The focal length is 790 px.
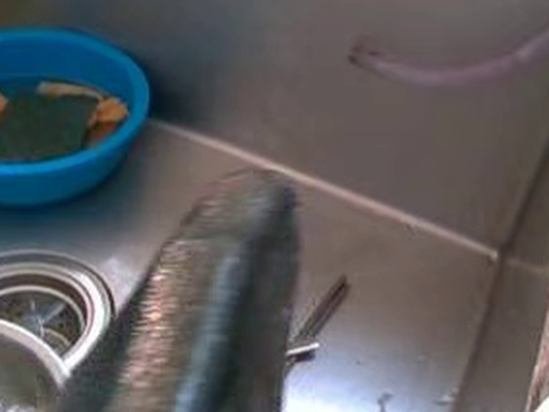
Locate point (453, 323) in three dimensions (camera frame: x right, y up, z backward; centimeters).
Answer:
(11.9, -7.8, -50.5)

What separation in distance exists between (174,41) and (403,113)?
0.593 ft

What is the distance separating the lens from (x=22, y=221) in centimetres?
55.2

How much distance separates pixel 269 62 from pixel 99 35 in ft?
0.480

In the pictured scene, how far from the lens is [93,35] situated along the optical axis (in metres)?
0.609

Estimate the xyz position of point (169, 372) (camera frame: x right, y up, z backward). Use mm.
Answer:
(-8, -13, -62)

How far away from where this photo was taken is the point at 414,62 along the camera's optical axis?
0.494 m

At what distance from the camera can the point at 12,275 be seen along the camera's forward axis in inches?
20.58

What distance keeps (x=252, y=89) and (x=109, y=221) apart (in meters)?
0.137

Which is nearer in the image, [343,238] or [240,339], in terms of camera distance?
[240,339]

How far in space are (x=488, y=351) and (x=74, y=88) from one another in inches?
14.57

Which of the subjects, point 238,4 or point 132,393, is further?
point 238,4

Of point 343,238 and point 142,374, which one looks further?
point 343,238

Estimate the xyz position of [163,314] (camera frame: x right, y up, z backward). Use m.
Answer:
(-0.009, -0.009, -0.068)

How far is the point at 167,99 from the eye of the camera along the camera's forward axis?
615mm

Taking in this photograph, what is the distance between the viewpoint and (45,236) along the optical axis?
0.546 metres

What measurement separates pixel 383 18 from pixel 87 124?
0.767 ft

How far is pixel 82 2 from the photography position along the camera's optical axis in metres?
0.594

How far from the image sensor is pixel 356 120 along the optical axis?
1.782 feet

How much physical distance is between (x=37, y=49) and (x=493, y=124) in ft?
1.141

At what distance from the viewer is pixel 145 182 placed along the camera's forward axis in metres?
0.583
